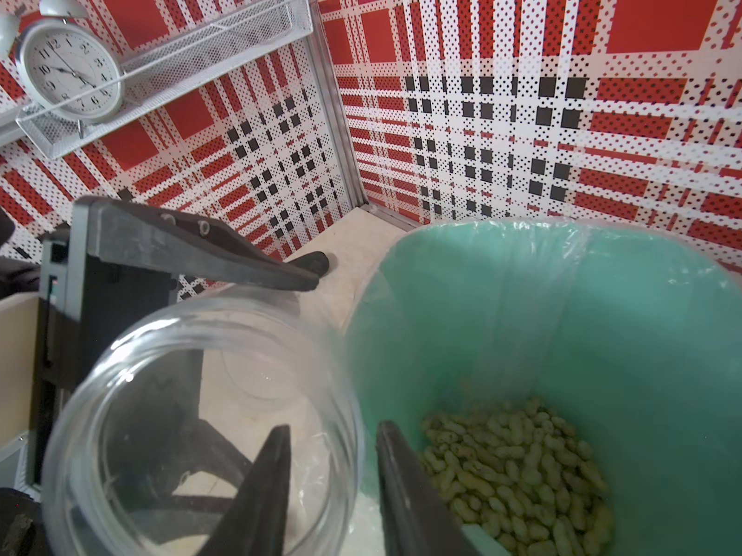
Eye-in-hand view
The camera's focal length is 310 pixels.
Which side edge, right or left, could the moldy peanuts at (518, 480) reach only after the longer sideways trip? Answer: left
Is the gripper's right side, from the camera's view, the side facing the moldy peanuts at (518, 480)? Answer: yes
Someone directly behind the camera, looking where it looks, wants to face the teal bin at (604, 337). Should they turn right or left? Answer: right
